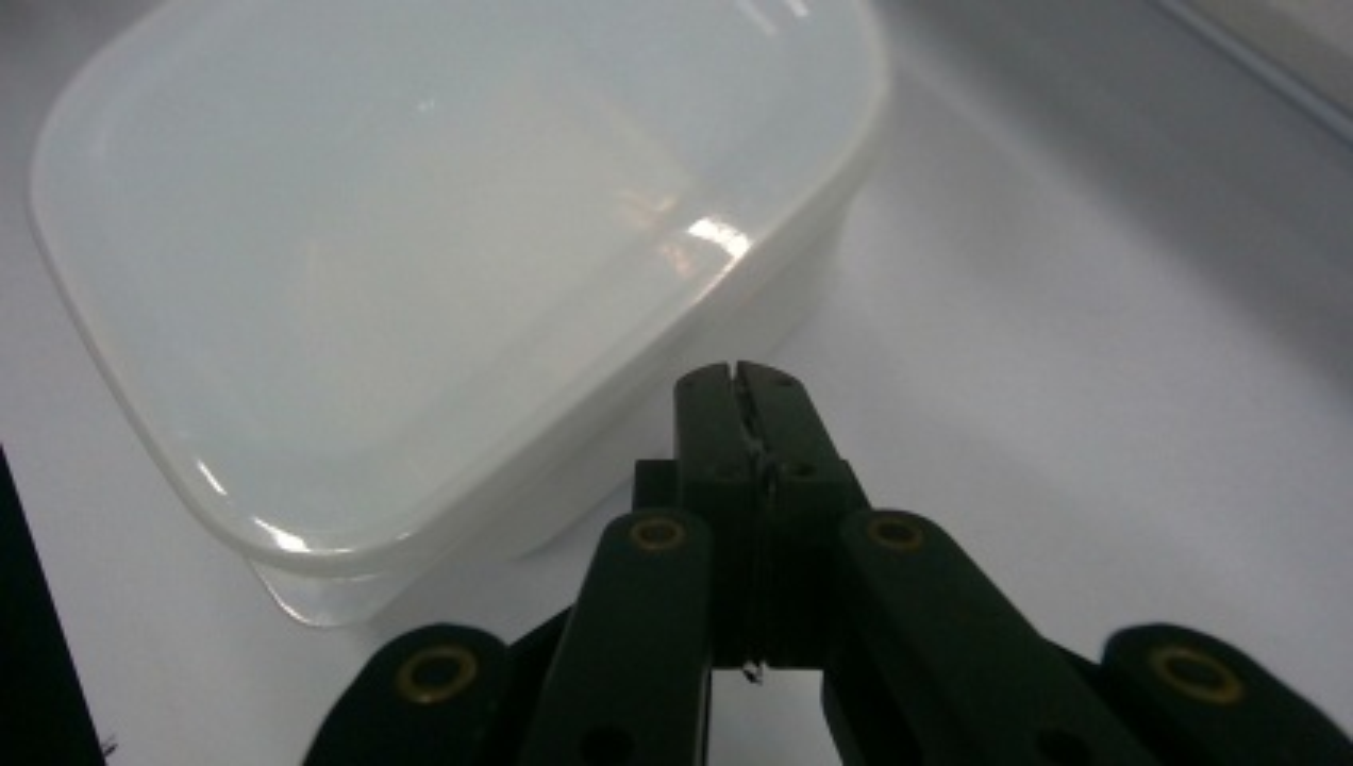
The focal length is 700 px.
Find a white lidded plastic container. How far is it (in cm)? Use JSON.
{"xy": [432, 253], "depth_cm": 10.5}
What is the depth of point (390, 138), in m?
0.11
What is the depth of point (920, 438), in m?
0.15
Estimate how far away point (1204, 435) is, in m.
0.14
